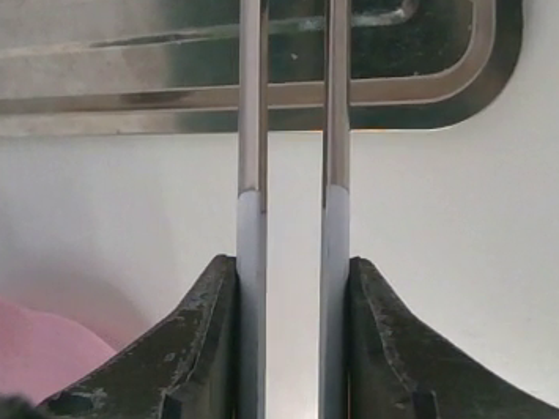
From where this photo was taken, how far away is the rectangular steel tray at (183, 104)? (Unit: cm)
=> 31.5
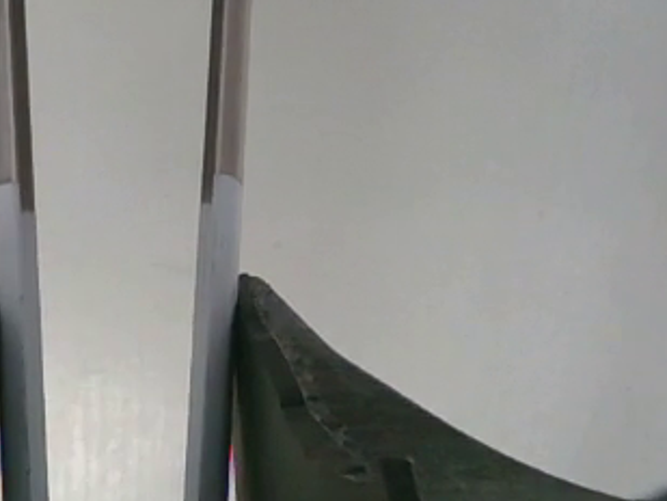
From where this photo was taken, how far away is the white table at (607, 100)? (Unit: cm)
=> 23.4
